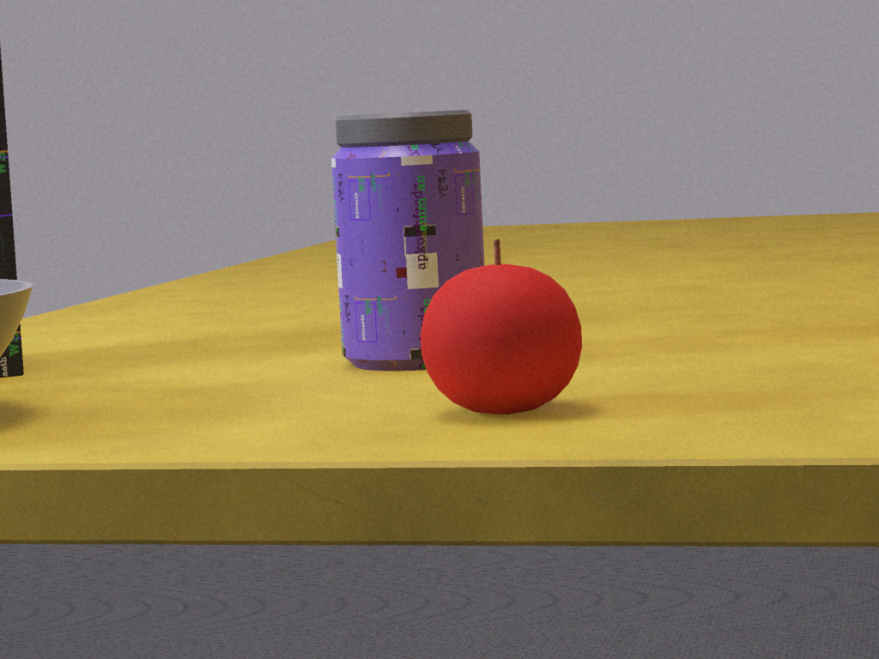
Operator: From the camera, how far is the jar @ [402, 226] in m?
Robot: Estimated at 0.951m.
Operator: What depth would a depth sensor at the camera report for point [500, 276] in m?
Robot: 0.794m from the camera.
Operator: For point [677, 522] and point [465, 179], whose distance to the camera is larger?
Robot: I'd go with point [465, 179].
